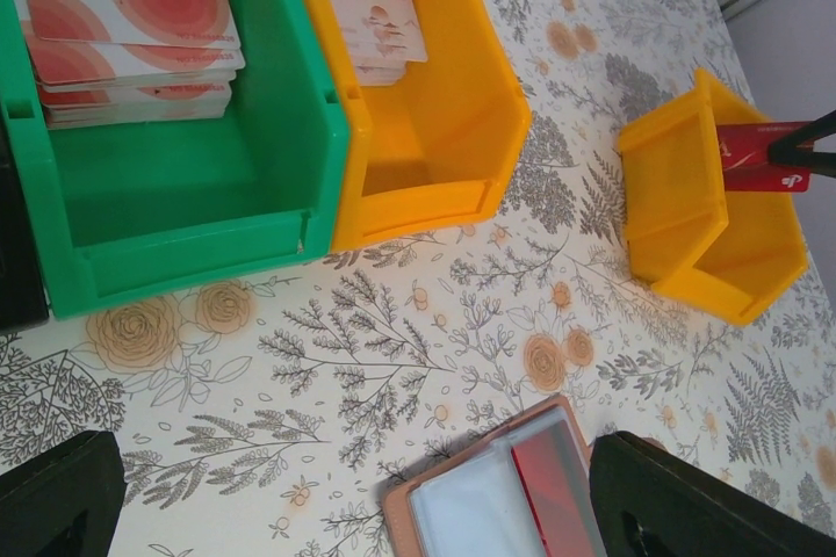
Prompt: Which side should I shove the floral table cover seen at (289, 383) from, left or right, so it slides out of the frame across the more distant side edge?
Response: Left.

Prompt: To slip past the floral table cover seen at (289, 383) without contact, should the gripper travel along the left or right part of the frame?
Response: Right.

